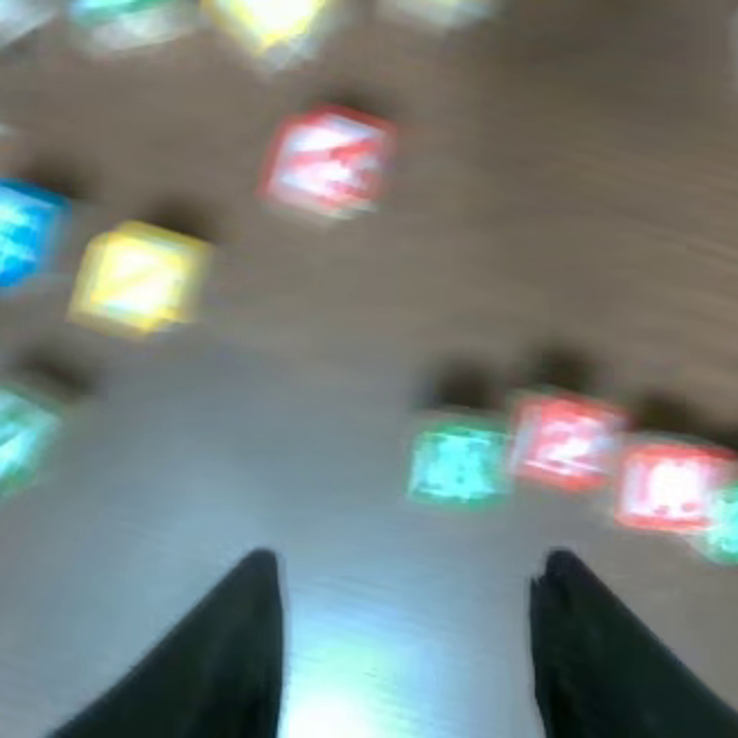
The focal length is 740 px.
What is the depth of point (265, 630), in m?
0.085
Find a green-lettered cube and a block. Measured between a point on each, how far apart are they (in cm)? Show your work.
Green-lettered cube: pixel (459, 477), depth: about 26.7 cm
Block: pixel (3, 226), depth: about 25.9 cm
Difference in the image plane: about 18.6 cm
Depth difference = 26.7 - 25.9 = 0.8 cm
Straight-line distance = sqrt(difference in the image plane^2 + depth difference^2) = sqrt(18.6^2 + 0.8^2) = 18.6 cm
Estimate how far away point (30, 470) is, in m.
0.265
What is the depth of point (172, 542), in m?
0.295
